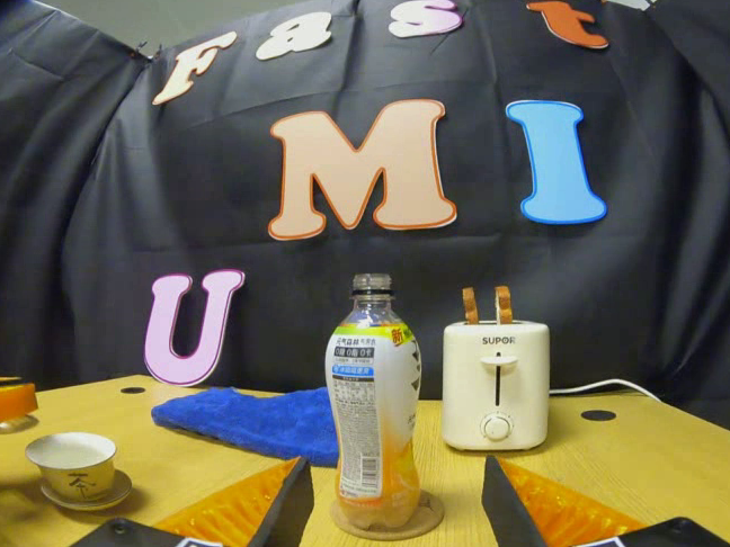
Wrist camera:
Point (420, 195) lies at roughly 66.7 centimetres from the camera.
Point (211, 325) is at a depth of 74.4 centimetres.
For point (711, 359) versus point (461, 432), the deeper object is point (711, 359).
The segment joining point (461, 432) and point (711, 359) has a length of 54.5 centimetres.
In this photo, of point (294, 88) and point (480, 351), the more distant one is point (294, 88).
